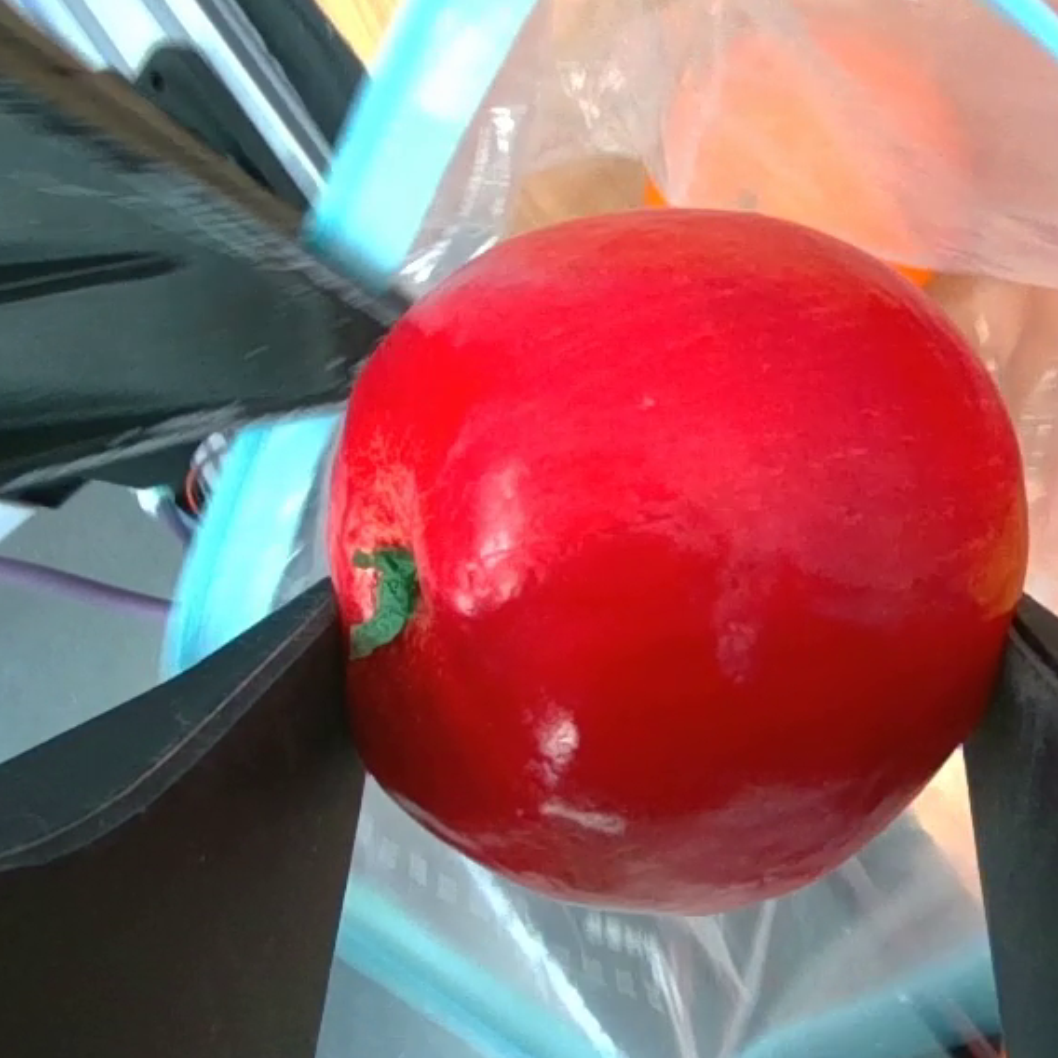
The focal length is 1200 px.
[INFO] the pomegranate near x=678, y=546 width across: 7.2 centimeters
